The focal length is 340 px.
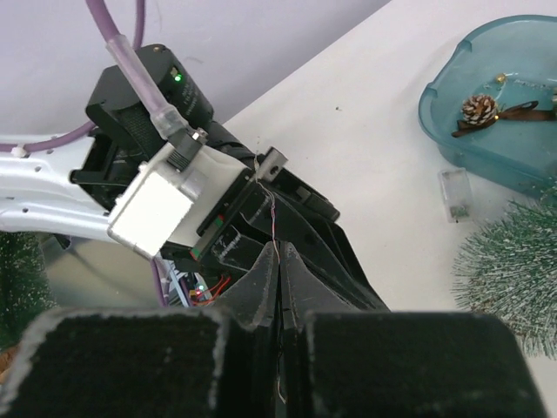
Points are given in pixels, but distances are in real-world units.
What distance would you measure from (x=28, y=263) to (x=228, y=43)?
533 mm

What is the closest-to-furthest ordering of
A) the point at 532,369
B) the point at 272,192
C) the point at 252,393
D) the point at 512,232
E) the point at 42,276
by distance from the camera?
the point at 252,393
the point at 272,192
the point at 512,232
the point at 532,369
the point at 42,276

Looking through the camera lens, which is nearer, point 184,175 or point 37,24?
point 184,175

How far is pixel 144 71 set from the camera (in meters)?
0.15

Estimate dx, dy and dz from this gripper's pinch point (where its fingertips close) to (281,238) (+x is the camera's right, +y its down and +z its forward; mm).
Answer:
(1, -1, 53)

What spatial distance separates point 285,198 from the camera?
0.676 ft

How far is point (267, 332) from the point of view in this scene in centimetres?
5.7

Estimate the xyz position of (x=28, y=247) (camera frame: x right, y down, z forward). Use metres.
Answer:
(-0.457, 0.066, 0.604)

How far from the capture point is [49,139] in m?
0.30

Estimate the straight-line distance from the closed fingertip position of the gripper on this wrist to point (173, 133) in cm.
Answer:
7.1

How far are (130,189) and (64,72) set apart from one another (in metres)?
0.52

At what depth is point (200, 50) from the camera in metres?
0.62

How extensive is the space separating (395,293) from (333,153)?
0.822 feet

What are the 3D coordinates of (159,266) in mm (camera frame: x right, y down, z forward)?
(-208, 93, 576)

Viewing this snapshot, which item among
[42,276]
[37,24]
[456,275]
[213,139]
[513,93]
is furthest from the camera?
[42,276]

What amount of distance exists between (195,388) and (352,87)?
0.66m

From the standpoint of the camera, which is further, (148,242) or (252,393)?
(148,242)

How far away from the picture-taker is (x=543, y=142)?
1.542 ft

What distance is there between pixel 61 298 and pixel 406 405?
0.73 metres

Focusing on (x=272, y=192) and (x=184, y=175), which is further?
(x=272, y=192)

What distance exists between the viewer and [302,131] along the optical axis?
0.62 meters

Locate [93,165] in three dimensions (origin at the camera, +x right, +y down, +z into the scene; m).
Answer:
(-0.161, -0.038, 0.287)

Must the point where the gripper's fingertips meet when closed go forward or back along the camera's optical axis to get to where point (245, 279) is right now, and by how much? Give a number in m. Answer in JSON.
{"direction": "back", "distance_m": 0.050}

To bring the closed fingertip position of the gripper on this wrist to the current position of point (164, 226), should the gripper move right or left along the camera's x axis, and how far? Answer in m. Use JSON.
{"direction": "left", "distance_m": 0.052}

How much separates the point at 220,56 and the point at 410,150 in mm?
393

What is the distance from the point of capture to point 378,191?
0.52 metres

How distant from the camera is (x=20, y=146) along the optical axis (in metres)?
0.30
